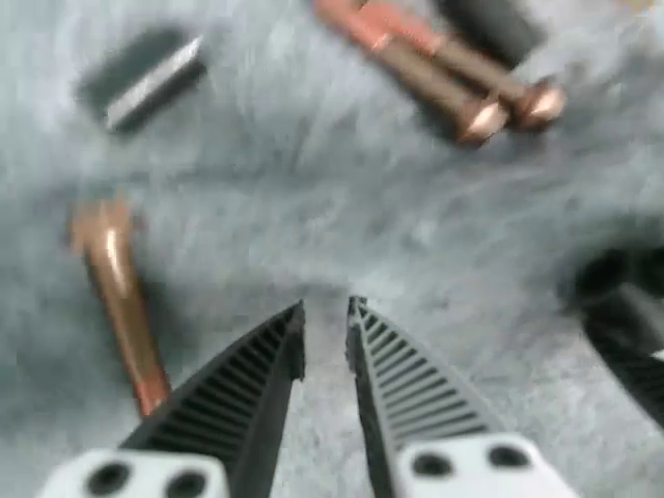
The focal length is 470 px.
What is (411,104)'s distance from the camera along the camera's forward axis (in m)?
0.144

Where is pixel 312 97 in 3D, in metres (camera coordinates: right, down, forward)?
(-0.006, -0.045, 0.139)

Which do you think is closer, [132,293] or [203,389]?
[203,389]

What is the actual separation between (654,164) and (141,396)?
174 mm

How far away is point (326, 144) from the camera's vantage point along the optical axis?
0.459ft

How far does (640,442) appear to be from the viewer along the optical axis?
15.0 cm

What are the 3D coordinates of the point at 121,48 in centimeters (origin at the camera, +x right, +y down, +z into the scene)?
(-5.9, -5.6, 13.2)

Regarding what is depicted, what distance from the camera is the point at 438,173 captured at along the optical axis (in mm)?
144

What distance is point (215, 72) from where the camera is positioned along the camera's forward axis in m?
0.136

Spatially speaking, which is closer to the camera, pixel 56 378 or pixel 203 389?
pixel 203 389

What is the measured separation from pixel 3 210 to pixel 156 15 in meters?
0.068

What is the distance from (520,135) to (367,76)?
0.169 ft

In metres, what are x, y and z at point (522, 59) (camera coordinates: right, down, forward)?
(0.060, -0.059, 0.148)

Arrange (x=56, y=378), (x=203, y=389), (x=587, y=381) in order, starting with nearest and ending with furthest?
(x=203, y=389) < (x=56, y=378) < (x=587, y=381)

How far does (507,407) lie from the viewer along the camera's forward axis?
145 mm

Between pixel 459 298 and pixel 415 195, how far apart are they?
1.35 inches

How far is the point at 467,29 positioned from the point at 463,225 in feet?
0.202

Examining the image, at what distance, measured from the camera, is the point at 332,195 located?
140 mm

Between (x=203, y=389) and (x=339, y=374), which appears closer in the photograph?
(x=203, y=389)

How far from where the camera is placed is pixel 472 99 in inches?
5.44

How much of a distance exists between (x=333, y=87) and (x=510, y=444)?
0.348 ft

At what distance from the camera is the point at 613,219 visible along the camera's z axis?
0.498ft

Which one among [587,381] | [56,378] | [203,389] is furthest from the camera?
[587,381]
